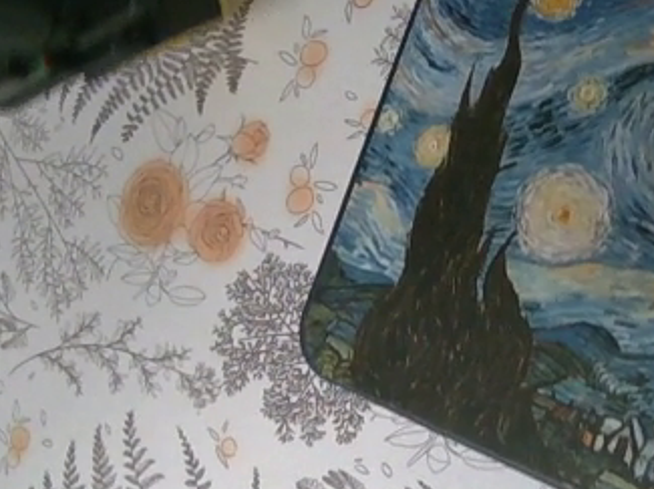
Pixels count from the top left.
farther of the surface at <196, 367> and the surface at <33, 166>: the surface at <33, 166>
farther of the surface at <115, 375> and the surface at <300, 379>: the surface at <115, 375>
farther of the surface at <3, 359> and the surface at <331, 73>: the surface at <3, 359>
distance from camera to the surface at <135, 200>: 37.1 centimeters
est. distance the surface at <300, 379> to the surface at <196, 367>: 5.3 centimeters
